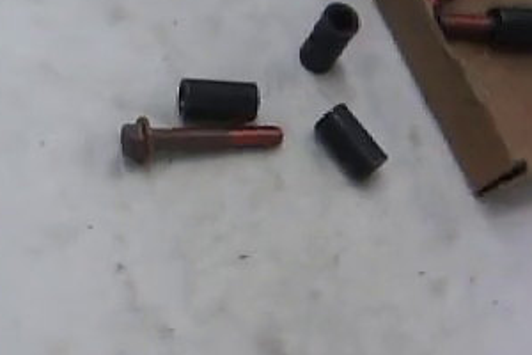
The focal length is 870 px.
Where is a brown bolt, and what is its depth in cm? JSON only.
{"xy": [140, 139], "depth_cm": 36.4}
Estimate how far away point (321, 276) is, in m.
0.385
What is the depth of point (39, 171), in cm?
36.3
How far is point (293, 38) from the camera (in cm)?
42.2
